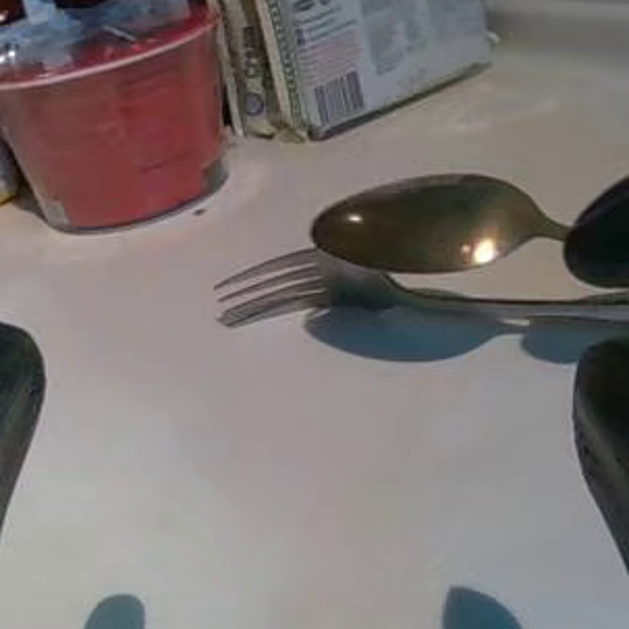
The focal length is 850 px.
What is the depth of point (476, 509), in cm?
20.2
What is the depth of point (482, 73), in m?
0.498
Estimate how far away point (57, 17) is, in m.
0.469
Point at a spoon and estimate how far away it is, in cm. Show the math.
Location: (426, 225)
Endpoints: (314, 224), (557, 224)
Span in the image = 557 − 314 = 243 px
True span ≈ 6.8 cm
Depth = focal length × true span / span in the image = 850 × 6.8 / 243 = 23.8 cm
